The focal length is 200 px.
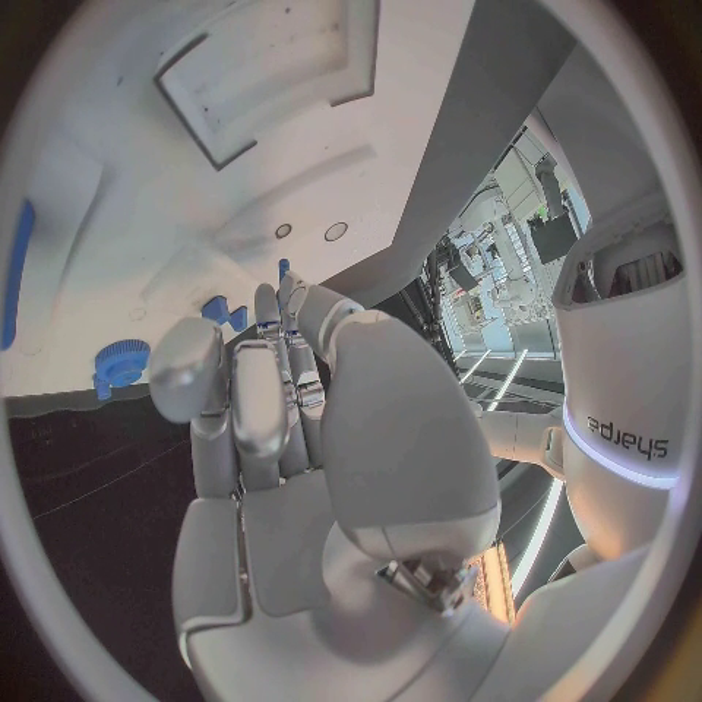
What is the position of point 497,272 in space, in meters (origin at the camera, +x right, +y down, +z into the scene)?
(2.461, -0.994, 2.513)

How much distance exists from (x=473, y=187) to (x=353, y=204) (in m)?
0.200

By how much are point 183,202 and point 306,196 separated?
0.073 m

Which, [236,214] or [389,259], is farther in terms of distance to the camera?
[389,259]

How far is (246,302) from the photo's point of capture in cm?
18.7

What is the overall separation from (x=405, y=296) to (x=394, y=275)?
11.52 inches

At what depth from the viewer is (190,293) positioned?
124 mm

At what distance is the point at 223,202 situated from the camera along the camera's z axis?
0.270 ft

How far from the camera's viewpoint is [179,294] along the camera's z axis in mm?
117

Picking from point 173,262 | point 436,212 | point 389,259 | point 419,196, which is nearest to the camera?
point 173,262

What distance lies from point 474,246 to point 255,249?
353.5cm

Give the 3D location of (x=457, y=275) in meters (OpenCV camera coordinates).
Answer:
(1.585, -0.839, 2.444)

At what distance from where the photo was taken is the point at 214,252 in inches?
4.23

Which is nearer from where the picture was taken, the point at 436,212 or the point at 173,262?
the point at 173,262

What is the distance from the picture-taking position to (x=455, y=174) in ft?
0.538

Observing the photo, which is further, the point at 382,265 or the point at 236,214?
the point at 382,265

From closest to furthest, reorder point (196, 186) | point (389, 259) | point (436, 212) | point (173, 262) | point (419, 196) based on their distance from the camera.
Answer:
point (196, 186) < point (173, 262) < point (419, 196) < point (436, 212) < point (389, 259)

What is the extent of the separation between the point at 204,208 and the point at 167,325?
10.8 centimetres

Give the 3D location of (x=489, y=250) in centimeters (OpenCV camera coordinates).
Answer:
(233.8, -128.6, 253.5)

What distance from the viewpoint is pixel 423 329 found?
0.702 meters

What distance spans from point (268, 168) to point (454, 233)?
124.79 inches

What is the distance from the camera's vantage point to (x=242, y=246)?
0.119m

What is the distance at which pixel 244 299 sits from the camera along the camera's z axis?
17.9 centimetres
